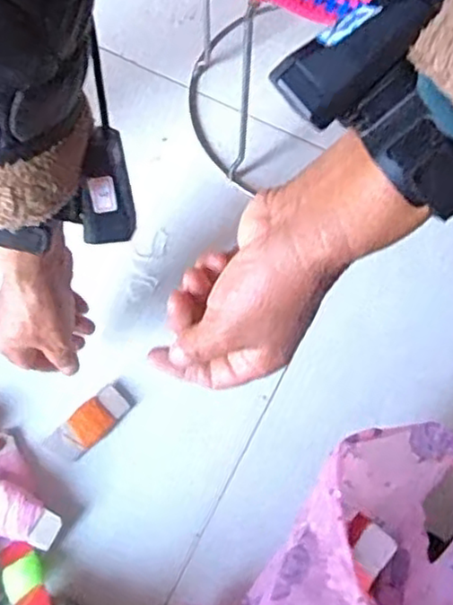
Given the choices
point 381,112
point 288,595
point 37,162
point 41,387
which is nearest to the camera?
point 381,112

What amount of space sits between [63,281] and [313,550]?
0.23 meters

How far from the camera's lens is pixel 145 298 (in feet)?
2.06

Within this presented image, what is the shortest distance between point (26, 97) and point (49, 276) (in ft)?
0.52

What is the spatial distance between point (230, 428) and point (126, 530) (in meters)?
0.12

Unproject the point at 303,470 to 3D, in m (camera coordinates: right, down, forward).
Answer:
(0.063, 0.135, 0.570)

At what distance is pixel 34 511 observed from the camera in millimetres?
545

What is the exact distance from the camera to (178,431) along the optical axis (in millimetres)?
594

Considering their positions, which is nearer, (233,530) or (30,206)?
(30,206)

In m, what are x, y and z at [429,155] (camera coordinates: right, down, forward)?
(0.079, -0.058, 0.256)

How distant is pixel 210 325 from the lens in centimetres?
32.8

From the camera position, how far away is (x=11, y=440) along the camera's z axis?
580 mm

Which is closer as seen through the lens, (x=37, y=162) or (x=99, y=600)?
(x=37, y=162)

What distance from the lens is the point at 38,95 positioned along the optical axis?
30.7 centimetres

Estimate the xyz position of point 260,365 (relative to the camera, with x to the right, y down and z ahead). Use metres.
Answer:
(0.017, 0.031, 0.345)

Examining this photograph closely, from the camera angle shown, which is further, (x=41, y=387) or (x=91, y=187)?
(x=41, y=387)

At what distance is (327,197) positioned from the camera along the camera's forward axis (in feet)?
0.95

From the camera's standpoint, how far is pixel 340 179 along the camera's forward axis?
28.9 centimetres

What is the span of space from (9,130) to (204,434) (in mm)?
351

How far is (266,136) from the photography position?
688 millimetres

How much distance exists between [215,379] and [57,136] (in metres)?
0.15

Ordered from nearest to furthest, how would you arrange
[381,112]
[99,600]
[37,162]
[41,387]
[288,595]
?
1. [381,112]
2. [37,162]
3. [288,595]
4. [99,600]
5. [41,387]

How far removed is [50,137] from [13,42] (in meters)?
0.06
